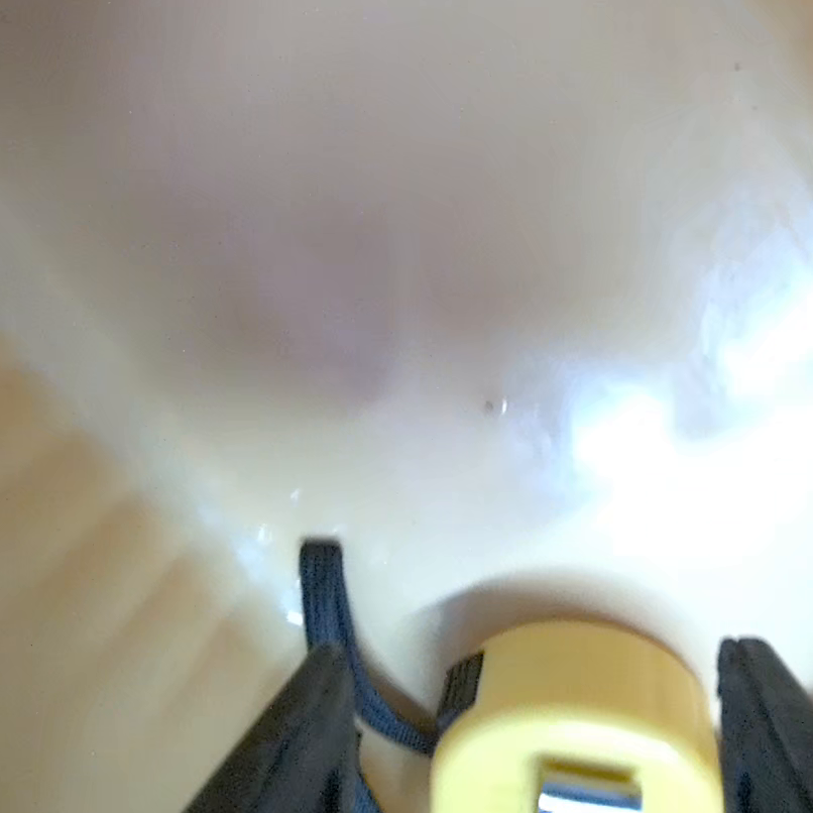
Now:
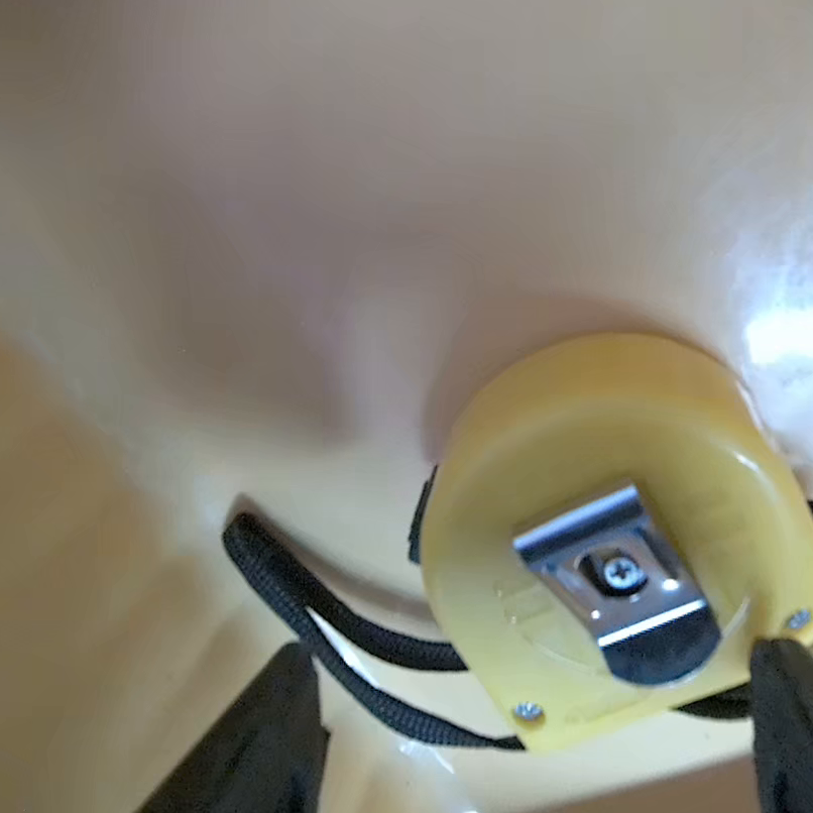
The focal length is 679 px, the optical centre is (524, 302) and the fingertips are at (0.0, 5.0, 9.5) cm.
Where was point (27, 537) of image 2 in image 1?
[42, 540]
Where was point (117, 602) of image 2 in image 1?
[122, 601]
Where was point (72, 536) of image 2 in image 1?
[84, 539]
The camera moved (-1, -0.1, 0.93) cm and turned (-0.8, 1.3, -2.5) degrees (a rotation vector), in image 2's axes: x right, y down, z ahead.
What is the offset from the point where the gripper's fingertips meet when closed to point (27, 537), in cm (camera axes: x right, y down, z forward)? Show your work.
Same point in image 1: (42, 540)
Lens distortion: small
With the camera's turn undone = (42, 540) rotated by (0.8, -1.3, 2.5) degrees = (11, 511)
Shift in y = 511 - 537 = -26 px
Pixels from centre = 511 - 302 = 209 px
Depth = (focal length · move down - pixels from centre · move ahead) / shift = (679 · (-0.1) - 209 · 0.93) / (-26) = (-67.9 - 194.37) / (-26) = -262.27 / (-26) = 10.1 cm
Right of the camera ≈ -7.4 cm
Down from the camera ≈ 3.3 cm
Offset = (right, down, depth) - fingertips = (-7.4, 3.3, 10.1) - (0.0, 5.0, 9.5) = (-7.4, -1.7, 0.6) cm
Between the fingers? no
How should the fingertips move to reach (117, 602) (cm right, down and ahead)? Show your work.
Same point in image 1: (122, 601)
Lens distortion: small, but non-square pixels can throw off triangulation
Depth by eye ≈ 11.5 cm
Right of the camera ≈ -6.9 cm
Down from the camera ≈ 4.8 cm
Offset = (right, down, depth) - fingertips = (-6.9, 4.8, 11.5) - (0.0, 5.0, 9.5) = (-6.9, -0.2, 2.0) cm
Between the fingers? no
